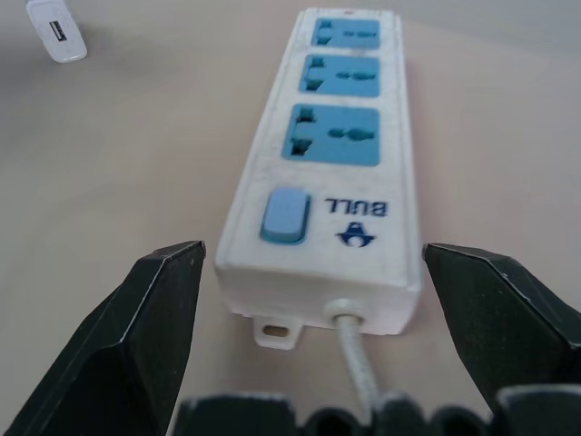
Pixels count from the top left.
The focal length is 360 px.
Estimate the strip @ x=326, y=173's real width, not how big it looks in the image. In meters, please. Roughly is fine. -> 0.07
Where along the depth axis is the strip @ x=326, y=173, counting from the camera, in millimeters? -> 131
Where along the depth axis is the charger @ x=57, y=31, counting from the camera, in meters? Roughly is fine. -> 0.23
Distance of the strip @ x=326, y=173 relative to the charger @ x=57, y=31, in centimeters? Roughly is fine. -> 22
